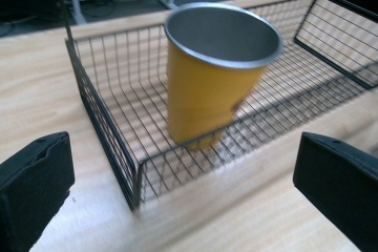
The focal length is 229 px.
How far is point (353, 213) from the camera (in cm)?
6.5
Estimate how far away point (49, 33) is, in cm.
34.8
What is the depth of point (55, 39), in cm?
33.9
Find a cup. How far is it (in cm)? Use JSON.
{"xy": [218, 74], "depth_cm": 14.4}
